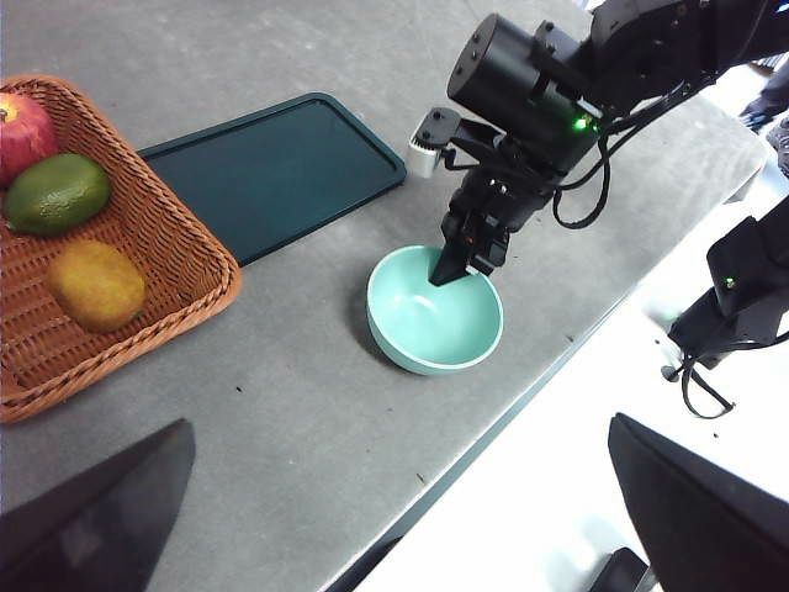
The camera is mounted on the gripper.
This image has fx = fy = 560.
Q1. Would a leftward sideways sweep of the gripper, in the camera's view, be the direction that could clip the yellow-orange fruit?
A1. yes

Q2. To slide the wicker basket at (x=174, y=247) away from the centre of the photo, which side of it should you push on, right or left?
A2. right

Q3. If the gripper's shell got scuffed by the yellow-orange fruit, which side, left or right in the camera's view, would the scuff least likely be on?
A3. right

